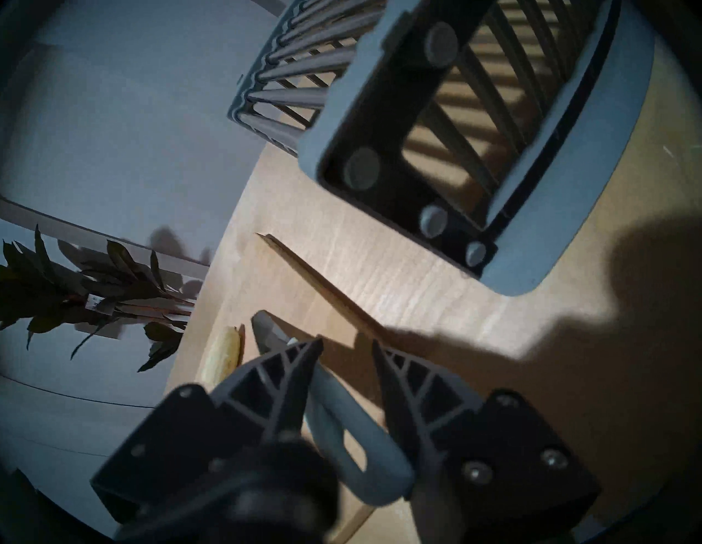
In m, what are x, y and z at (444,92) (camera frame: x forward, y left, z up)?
(0.157, -0.059, 0.114)

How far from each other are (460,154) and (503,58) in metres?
0.111

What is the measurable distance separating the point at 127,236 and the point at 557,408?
5.731 ft

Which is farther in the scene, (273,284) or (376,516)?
(273,284)

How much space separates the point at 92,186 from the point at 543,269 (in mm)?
1704

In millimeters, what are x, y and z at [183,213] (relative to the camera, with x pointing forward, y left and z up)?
(1367, 906, 319)

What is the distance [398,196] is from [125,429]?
252.0 cm

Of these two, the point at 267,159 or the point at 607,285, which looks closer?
the point at 607,285

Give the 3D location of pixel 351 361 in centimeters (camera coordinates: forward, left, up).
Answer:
(13.4, 0.0, -4.5)

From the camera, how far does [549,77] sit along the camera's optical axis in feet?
0.352

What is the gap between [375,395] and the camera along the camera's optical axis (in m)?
0.122

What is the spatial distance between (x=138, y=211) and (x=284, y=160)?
1.387 meters

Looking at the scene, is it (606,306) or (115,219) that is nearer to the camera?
(606,306)

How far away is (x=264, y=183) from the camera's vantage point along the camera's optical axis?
0.350m

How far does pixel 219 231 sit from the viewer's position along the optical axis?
4.970ft

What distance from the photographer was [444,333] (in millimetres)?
121

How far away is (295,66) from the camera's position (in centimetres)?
11.9

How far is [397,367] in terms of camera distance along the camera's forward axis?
9.9 cm

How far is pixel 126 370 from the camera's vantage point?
156.3 cm

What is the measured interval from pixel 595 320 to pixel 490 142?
95mm

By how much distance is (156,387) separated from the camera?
1.738 meters

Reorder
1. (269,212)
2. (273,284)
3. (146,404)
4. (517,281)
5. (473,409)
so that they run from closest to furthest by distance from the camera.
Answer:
(473,409) < (517,281) < (273,284) < (269,212) < (146,404)

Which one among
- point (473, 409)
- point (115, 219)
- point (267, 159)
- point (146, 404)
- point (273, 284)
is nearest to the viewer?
point (473, 409)
